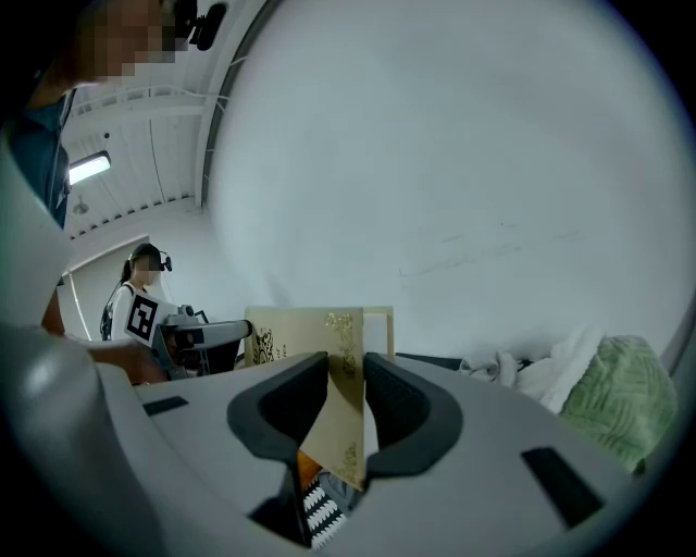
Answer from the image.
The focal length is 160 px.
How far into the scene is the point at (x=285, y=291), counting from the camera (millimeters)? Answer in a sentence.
The point at (x=285, y=291) appears at a camera distance of 1044 mm.
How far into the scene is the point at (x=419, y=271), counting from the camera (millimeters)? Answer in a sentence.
The point at (x=419, y=271) appears at a camera distance of 425 mm.
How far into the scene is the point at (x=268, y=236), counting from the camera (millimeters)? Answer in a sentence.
The point at (x=268, y=236) appears at a camera distance of 967 mm.
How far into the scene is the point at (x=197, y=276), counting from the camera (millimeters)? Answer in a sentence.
The point at (x=197, y=276) appears at a camera distance of 2066 mm.
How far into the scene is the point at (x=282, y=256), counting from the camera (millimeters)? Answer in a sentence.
The point at (x=282, y=256) appears at a camera distance of 929 mm.
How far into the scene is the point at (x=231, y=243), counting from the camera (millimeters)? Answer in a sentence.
The point at (x=231, y=243) appears at a camera distance of 1621 mm.
